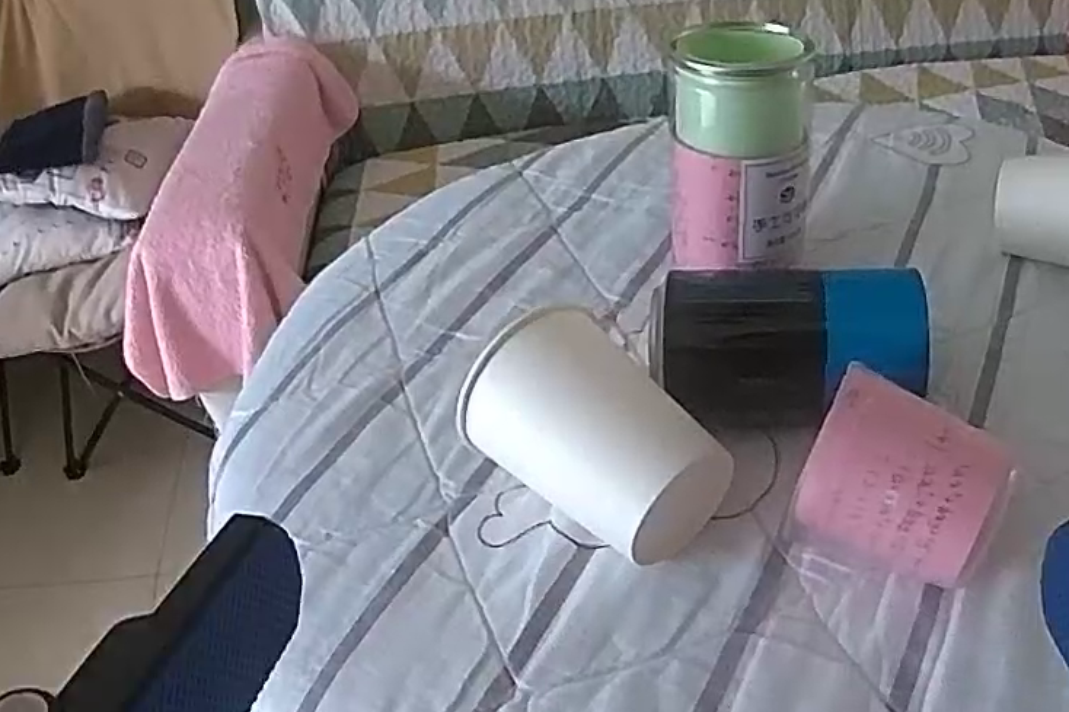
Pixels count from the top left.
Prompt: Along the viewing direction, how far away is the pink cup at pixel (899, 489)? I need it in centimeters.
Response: 27.9 centimetres.

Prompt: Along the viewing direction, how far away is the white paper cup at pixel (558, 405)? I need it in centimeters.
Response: 31.3 centimetres.

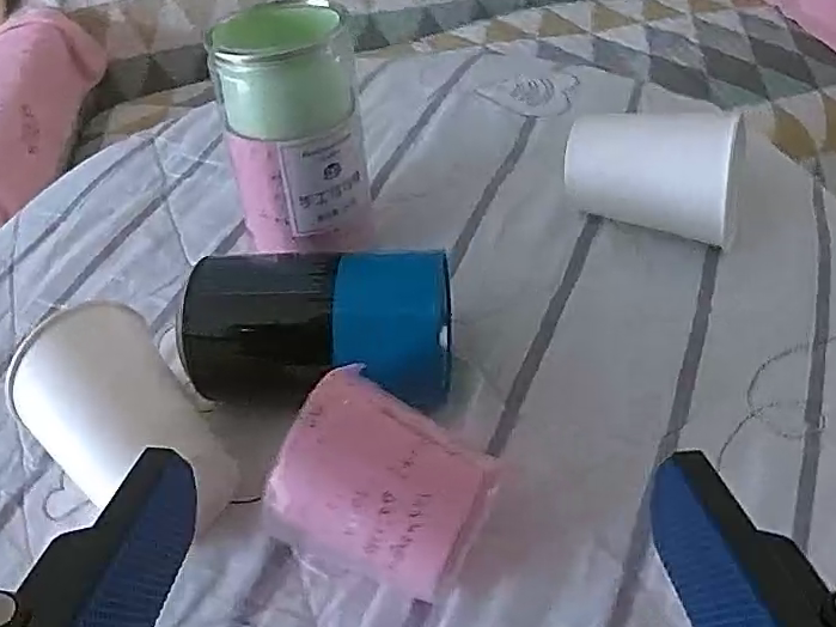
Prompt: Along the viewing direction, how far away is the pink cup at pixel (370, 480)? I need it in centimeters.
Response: 22.5 centimetres.

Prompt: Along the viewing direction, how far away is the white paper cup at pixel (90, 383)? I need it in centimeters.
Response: 25.9 centimetres.

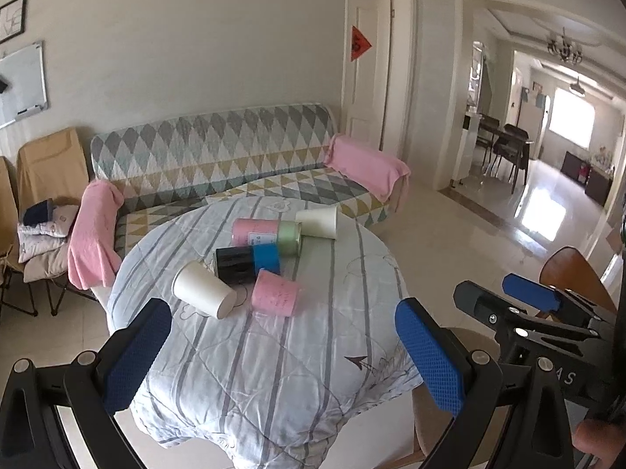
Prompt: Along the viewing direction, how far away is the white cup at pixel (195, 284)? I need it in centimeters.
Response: 39.0 centimetres.

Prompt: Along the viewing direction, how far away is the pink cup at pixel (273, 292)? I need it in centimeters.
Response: 38.7 centimetres.

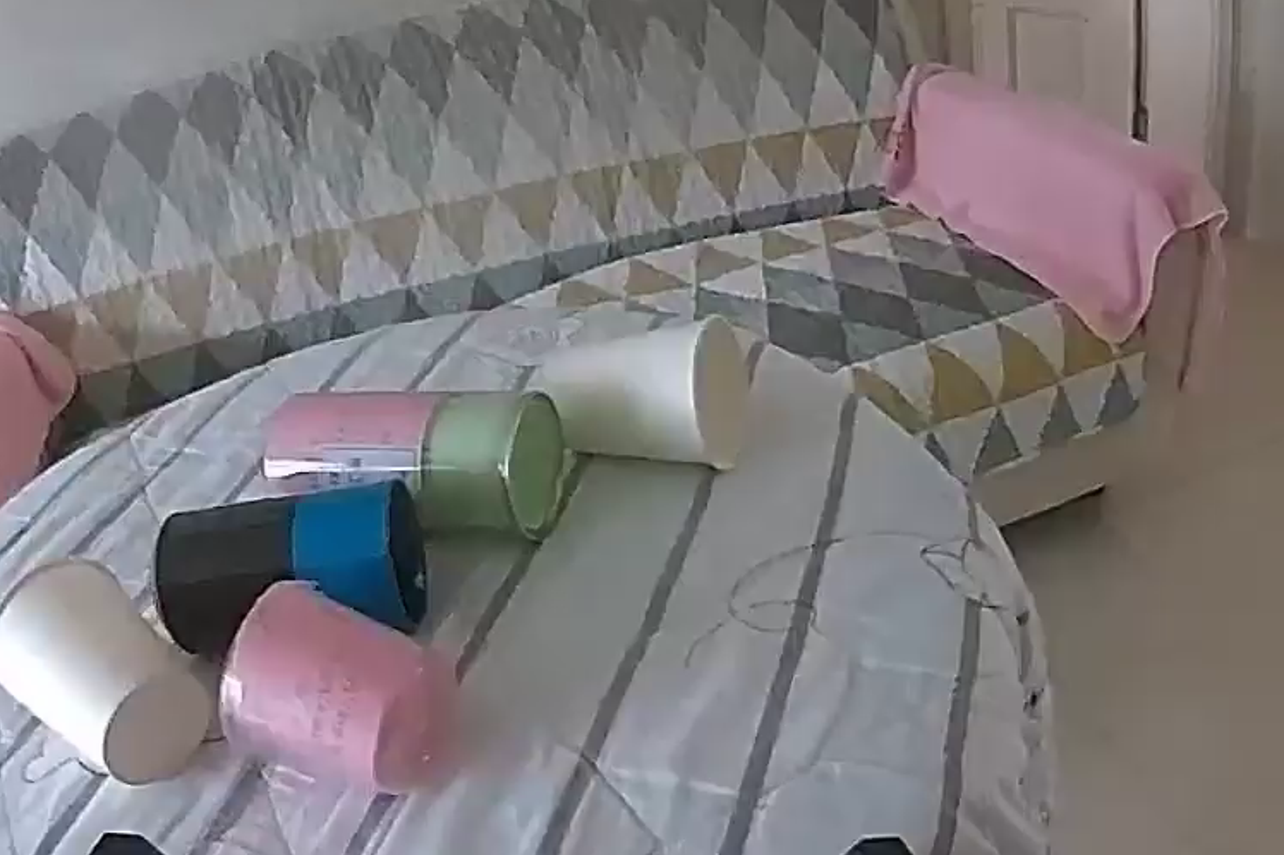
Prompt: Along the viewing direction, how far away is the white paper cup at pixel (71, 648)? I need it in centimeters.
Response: 39.7 centimetres.

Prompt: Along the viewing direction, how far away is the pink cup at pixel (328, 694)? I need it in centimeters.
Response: 35.9 centimetres.

